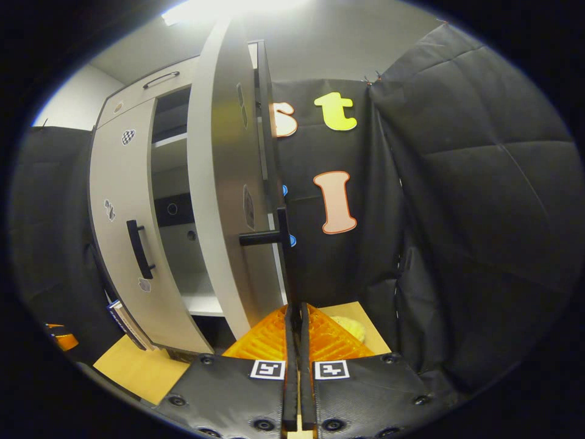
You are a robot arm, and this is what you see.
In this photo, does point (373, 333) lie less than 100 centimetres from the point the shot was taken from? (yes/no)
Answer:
Yes.
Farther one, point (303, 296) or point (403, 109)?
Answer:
point (303, 296)
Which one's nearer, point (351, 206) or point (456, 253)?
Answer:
point (456, 253)
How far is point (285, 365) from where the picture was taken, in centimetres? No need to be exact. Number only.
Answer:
6
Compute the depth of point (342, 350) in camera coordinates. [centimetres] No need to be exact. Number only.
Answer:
7
